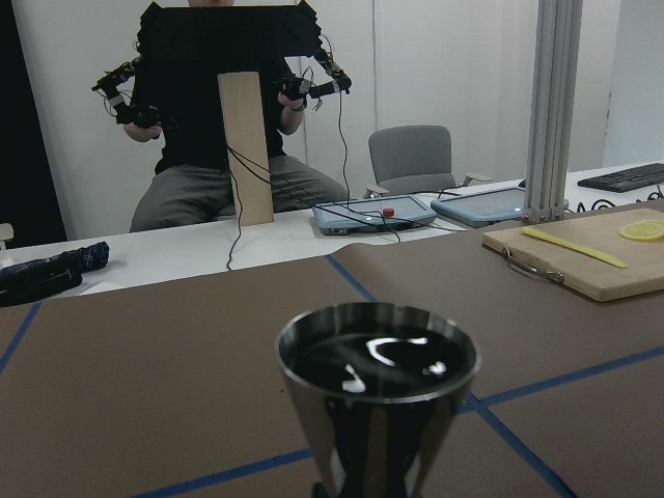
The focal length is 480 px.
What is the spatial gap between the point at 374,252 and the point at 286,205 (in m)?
0.854

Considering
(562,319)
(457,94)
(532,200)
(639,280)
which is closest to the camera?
(562,319)

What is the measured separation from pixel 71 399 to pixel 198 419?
5.16 inches

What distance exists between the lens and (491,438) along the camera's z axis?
357mm

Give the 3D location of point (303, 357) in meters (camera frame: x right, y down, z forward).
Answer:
(-0.009, 0.032, 0.145)

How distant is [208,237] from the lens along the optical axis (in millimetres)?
1240

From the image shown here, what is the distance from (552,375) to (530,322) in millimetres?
97

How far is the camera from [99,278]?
1003 millimetres

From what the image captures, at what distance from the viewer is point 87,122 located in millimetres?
2213

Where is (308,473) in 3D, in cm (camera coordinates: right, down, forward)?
(-1.7, 15.5, 33.6)

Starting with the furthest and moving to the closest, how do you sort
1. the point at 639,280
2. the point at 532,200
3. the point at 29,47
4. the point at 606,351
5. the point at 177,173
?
1. the point at 29,47
2. the point at 177,173
3. the point at 532,200
4. the point at 639,280
5. the point at 606,351

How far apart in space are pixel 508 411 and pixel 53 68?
2.387m

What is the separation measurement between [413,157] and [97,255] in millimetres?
1712

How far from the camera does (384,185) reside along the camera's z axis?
2366 mm

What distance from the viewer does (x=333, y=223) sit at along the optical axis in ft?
3.892

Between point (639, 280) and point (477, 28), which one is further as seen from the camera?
point (477, 28)

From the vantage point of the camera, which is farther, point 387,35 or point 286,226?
point 387,35

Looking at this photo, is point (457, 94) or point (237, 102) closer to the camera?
point (237, 102)

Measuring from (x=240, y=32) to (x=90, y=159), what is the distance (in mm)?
1423

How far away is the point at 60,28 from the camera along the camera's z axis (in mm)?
2076

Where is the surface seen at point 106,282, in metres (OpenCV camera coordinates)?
(-0.440, 0.060, 0.938)

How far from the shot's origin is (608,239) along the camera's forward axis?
691 mm

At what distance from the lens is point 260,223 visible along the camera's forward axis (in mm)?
1320
